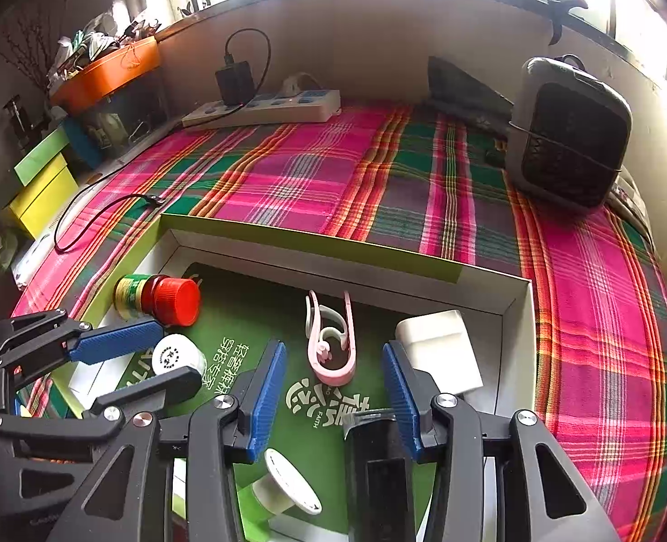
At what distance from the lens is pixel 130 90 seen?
350 mm

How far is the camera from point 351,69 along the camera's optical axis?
0.34 m

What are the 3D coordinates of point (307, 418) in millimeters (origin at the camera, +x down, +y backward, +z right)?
(70, -119, -12)

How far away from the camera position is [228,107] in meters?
0.36

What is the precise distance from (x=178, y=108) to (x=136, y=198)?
355mm

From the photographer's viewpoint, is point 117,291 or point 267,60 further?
point 267,60

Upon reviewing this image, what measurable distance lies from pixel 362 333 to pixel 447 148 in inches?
9.07

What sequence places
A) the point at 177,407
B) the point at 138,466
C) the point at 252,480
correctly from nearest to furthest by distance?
1. the point at 138,466
2. the point at 252,480
3. the point at 177,407

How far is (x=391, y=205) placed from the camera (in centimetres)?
20.7

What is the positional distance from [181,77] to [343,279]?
57.4 cm

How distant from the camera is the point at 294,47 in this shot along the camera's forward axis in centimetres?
33.3

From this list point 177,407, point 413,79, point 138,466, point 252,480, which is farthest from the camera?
point 413,79

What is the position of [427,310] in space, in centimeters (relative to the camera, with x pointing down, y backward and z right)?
(2.2, -14.6, 5.1)

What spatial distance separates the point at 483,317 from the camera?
13.8 cm

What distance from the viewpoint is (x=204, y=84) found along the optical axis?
41.6 centimetres

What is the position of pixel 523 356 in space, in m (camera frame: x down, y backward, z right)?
(0.038, -0.100, 0.086)

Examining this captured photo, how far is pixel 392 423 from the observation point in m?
0.10

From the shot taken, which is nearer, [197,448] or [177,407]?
[197,448]

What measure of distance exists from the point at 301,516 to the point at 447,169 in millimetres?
282

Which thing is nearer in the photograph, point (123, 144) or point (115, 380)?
point (115, 380)

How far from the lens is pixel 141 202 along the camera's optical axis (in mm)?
257

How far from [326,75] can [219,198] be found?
0.28 metres

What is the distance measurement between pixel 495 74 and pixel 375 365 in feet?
1.31
